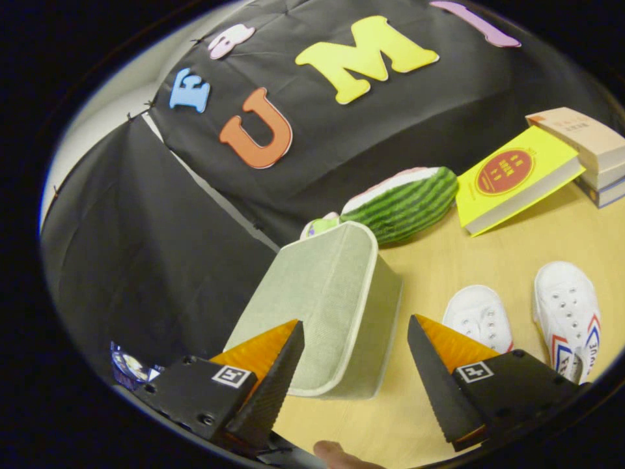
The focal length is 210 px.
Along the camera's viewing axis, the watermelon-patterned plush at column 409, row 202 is 36.5 centimeters out.
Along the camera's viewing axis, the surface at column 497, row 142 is 37.3 centimeters out.
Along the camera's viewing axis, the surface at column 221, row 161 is 87.6 centimeters out.
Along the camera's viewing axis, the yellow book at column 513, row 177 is 21.9 centimeters out.
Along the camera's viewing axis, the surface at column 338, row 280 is 24.6 centimeters out.
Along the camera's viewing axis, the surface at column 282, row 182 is 82.6 centimeters out.
